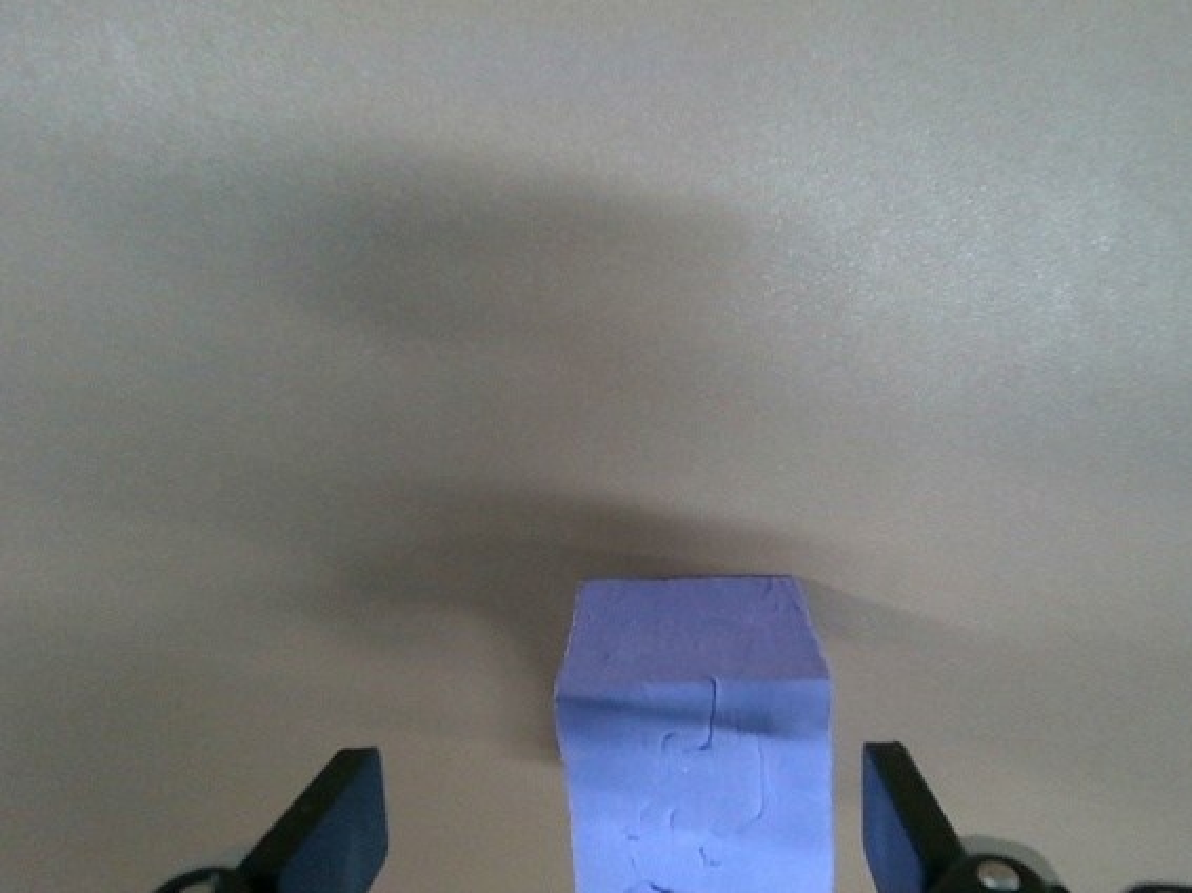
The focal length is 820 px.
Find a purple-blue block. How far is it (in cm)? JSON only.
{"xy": [696, 740], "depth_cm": 18.1}
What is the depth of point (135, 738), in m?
0.252
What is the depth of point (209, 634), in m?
0.241
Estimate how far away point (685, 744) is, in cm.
18.2
